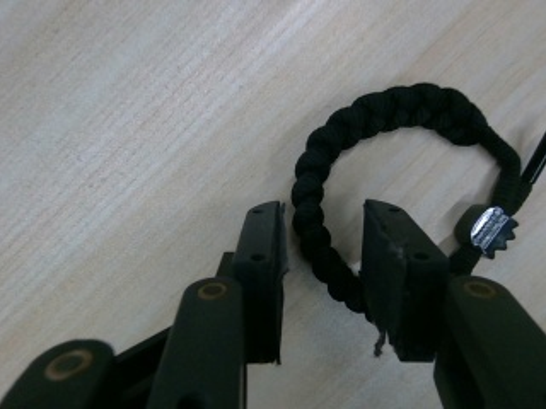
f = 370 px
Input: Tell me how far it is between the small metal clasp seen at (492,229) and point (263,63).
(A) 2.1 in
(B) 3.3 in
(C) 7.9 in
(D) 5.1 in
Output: (B) 3.3 in
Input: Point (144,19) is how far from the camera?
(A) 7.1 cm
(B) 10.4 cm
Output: (B) 10.4 cm
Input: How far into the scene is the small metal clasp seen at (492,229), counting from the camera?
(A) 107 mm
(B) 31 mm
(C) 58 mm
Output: (A) 107 mm
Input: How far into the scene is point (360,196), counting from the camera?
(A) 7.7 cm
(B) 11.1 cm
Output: (B) 11.1 cm
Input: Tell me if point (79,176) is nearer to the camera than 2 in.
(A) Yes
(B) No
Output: (B) No
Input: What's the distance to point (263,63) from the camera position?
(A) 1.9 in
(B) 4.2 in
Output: (B) 4.2 in
